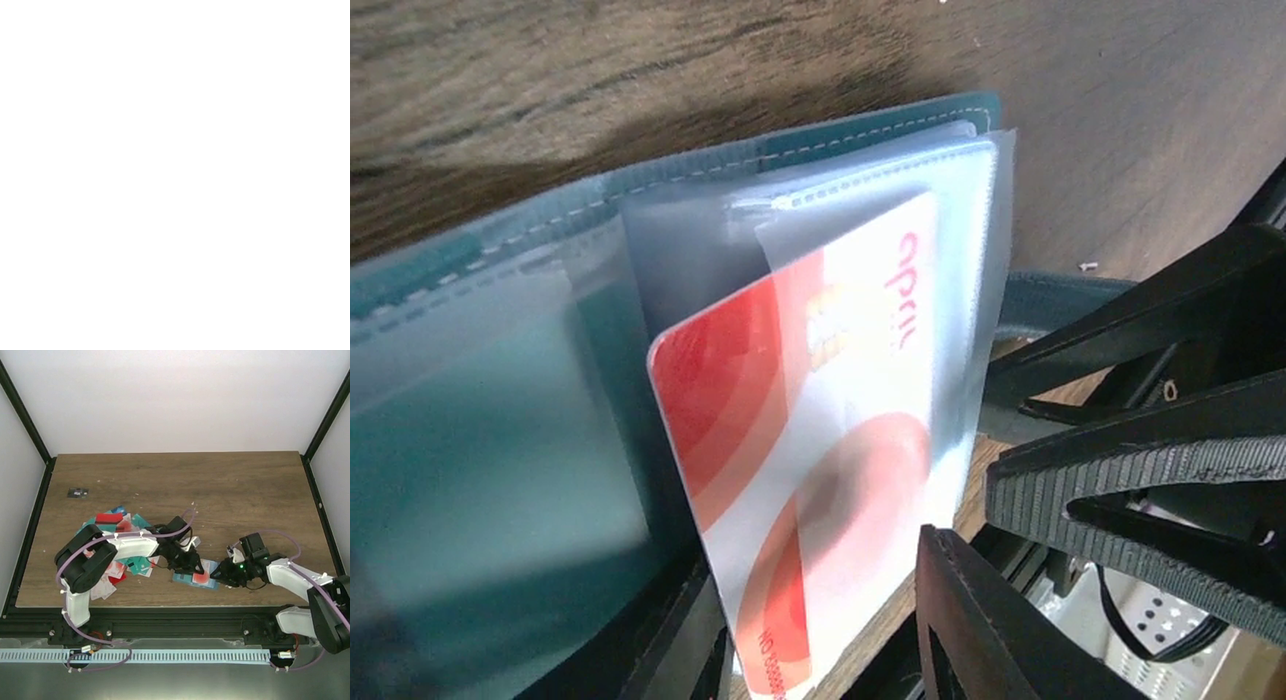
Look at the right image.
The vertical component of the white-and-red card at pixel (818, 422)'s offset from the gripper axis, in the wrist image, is 2.7 centimetres up.
